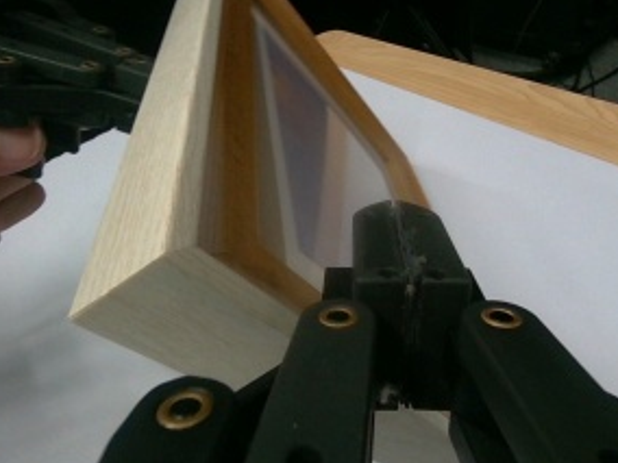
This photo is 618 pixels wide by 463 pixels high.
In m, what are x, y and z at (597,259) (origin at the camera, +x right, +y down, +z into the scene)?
(0.167, 0.016, 0.260)

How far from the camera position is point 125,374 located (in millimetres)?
291

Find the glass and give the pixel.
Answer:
[320,166]

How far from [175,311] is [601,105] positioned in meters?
0.428

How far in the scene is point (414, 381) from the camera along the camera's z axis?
3.27 inches

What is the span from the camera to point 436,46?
1452mm

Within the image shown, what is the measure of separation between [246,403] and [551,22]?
1.622 meters

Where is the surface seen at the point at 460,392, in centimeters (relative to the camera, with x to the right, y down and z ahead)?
(2.5, 2.6, 7.5)

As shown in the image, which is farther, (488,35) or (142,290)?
(488,35)

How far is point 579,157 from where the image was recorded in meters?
0.322

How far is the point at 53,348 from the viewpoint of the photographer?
0.322 metres

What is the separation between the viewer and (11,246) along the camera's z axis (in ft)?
1.375

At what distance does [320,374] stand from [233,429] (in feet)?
0.041

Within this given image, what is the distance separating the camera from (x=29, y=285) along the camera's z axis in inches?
14.74

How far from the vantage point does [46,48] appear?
16.6 cm

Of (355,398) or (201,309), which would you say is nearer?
(355,398)

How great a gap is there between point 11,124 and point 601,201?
1.033 ft

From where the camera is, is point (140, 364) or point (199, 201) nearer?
point (199, 201)
